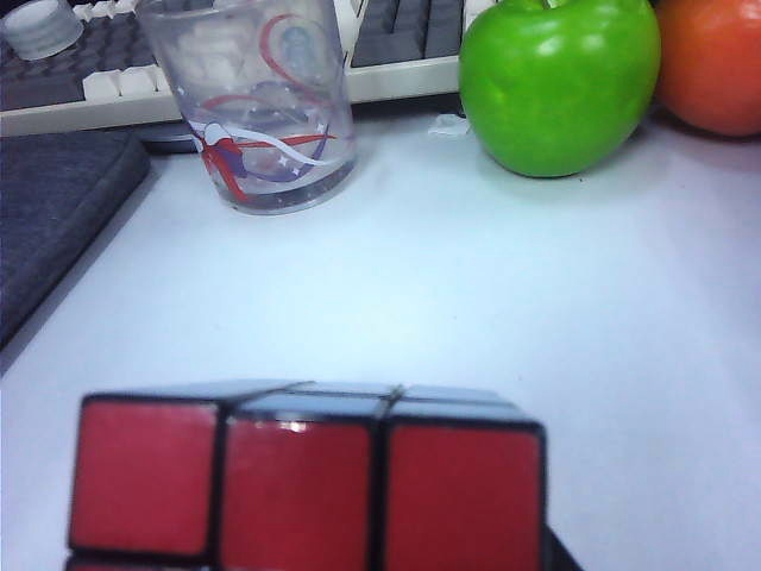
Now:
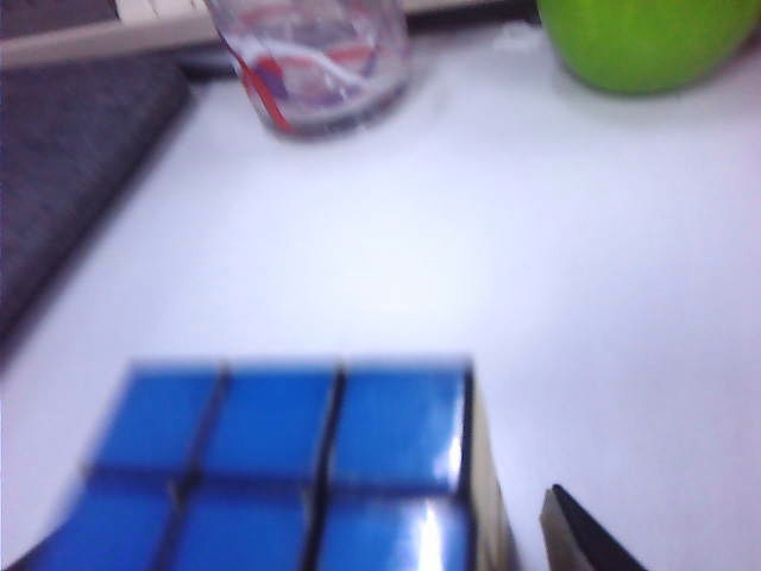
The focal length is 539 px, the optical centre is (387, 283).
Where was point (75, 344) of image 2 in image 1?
[32, 398]
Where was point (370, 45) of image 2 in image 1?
[320, 131]
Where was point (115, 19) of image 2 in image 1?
[82, 100]
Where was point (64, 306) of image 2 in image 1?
[22, 363]
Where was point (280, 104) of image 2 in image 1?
[238, 179]
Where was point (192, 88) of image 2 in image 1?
[153, 163]
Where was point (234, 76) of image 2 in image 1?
[195, 153]
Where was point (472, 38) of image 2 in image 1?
[410, 127]
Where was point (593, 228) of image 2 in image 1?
[511, 288]
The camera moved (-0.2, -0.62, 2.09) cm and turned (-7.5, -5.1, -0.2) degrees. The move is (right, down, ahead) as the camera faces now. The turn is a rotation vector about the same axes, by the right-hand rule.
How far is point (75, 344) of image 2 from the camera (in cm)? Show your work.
Match in image 1: (32, 398)
Lens distortion: small
Without the rotation = (32, 398) rotated by (7.5, 5.1, 0.2) degrees = (103, 321)
Parallax in x = 103 - 75 = 28 px
Pixels from centre = 103 - 387 = -284 px
Depth = (focal length * move right - pixels from centre * move ahead) / parallax = (539 * (-0.2) - (-284) * 2.09) / 28 = (-107.8 - (-593.56)) / 28 = 485.76 / 28 = 17.3 cm
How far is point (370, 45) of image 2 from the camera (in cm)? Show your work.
Match in image 1: (320, 131)
Lens distortion: small
Without the rotation = (320, 131) rotated by (7.5, 5.1, 0.2) degrees = (367, 53)
Parallax in y = 53 - 45 = 8 px, too small to triangulate
Depth ≈ 21.0 cm
